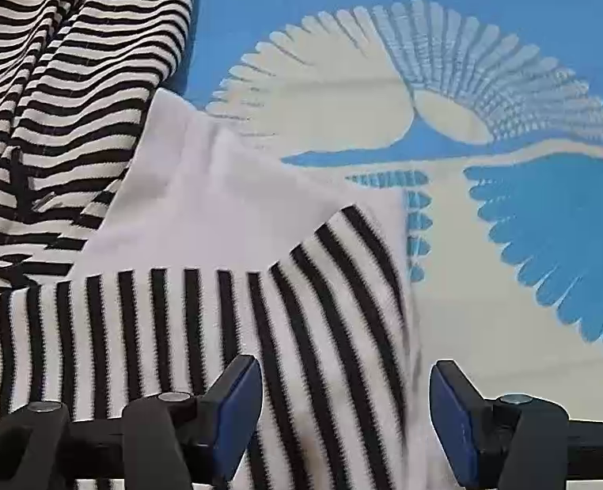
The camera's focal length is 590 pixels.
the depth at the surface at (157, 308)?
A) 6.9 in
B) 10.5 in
B) 10.5 in
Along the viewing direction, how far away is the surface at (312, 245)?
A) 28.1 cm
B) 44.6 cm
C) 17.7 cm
A) 28.1 cm
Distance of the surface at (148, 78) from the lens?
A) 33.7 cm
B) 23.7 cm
A) 33.7 cm
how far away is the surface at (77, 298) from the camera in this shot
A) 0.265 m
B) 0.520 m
A) 0.265 m
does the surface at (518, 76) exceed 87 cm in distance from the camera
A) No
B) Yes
A) No
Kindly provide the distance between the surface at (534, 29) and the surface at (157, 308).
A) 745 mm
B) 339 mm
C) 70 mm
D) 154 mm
B) 339 mm
